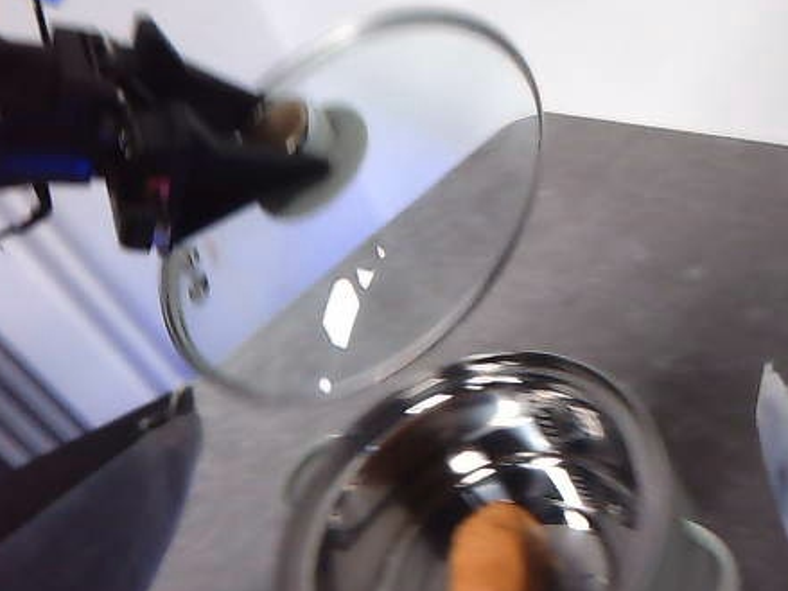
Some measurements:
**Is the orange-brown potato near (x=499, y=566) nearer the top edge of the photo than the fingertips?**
no

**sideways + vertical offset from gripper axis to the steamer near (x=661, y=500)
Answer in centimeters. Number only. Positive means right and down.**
(+9.0, +19.5)

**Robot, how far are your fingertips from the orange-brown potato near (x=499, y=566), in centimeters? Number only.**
38.0

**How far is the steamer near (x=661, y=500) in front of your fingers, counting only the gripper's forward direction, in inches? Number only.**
8.8

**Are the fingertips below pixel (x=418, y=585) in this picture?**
no

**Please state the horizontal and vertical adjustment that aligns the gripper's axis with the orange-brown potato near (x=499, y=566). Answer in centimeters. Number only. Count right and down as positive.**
(+0.9, +27.4)

